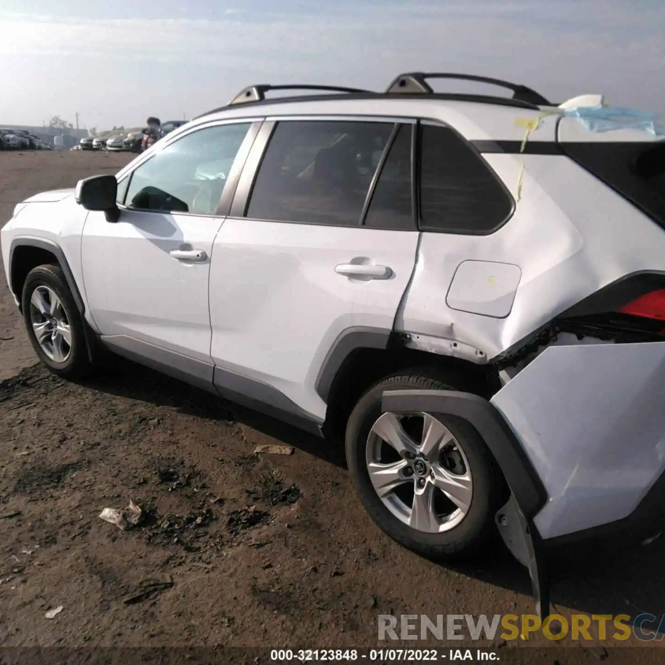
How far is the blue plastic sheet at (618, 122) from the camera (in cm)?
260.5
